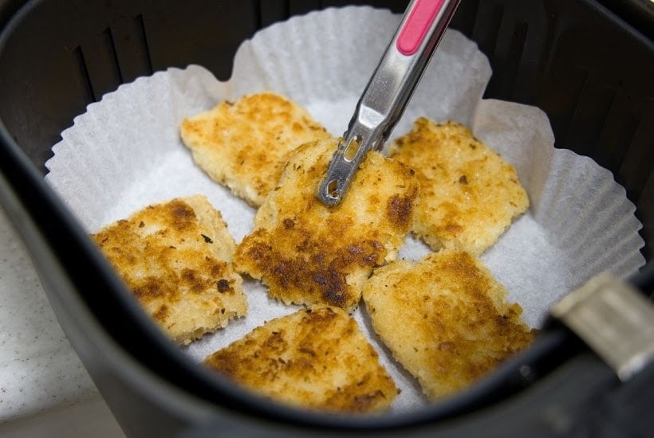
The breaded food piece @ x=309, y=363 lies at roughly 31.8 cm from the camera.
